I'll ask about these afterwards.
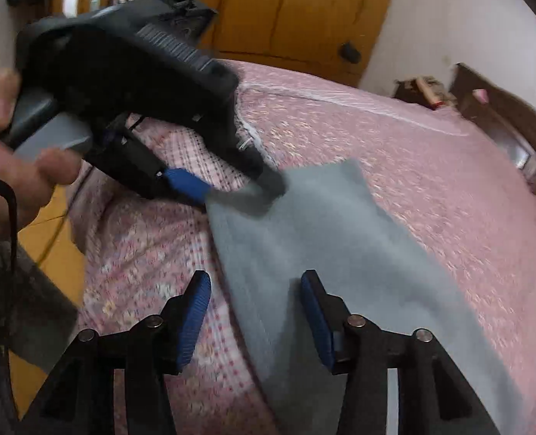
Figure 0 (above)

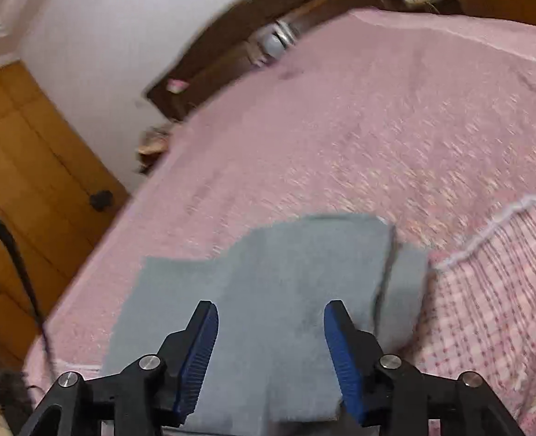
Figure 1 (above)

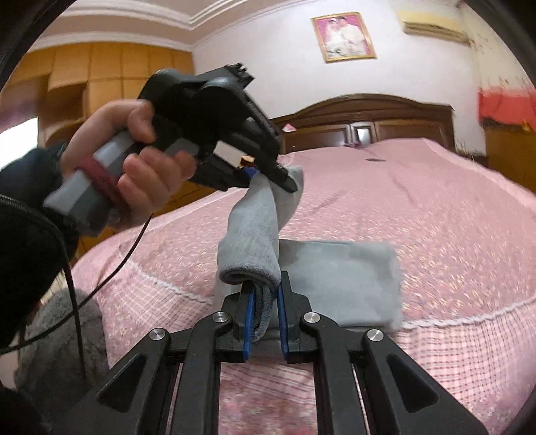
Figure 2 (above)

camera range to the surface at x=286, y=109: 2.0 metres
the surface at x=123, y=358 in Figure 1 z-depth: 0.2 metres
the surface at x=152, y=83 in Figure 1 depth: 2.1 metres
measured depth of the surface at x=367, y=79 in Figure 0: 2.0 metres
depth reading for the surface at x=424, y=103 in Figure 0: 1.3 metres
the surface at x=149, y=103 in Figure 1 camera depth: 2.2 metres
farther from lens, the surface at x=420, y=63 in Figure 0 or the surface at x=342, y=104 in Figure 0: the surface at x=420, y=63 in Figure 0
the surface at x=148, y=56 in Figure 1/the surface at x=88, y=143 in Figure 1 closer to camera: the surface at x=148, y=56 in Figure 1
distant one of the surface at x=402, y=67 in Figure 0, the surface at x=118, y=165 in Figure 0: the surface at x=402, y=67 in Figure 0
